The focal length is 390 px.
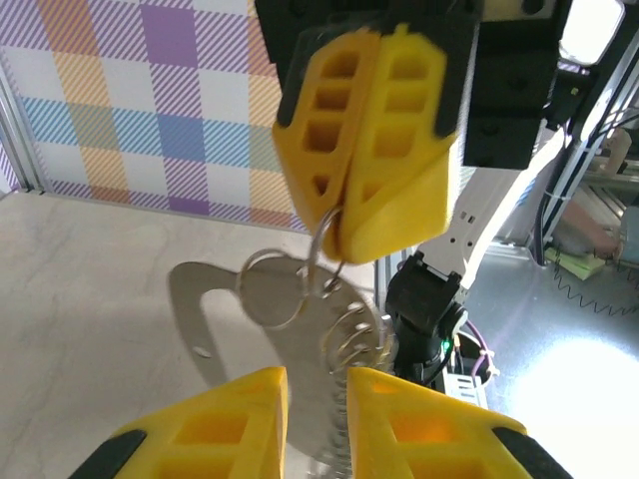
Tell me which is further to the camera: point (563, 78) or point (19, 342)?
point (19, 342)

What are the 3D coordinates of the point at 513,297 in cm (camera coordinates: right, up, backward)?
(32.8, -9.4, -64.0)

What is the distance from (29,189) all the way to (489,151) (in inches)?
37.36

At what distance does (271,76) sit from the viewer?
660 millimetres

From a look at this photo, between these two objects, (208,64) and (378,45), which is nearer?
(378,45)

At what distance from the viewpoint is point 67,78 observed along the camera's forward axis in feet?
2.316

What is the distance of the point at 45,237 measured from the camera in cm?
66.4

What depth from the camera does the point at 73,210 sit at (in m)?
0.733

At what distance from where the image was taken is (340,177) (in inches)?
3.94

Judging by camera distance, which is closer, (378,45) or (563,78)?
(378,45)

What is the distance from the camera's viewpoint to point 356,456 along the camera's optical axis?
82 millimetres

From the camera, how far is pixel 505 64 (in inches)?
5.17

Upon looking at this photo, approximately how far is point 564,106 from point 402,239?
38.5cm

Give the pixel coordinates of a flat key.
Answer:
(204, 305)

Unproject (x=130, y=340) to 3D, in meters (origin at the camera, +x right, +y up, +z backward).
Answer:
(-0.240, -0.131, -0.510)

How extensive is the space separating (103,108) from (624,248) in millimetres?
1009

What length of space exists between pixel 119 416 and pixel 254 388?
1.428ft

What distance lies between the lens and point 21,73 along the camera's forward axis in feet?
2.330
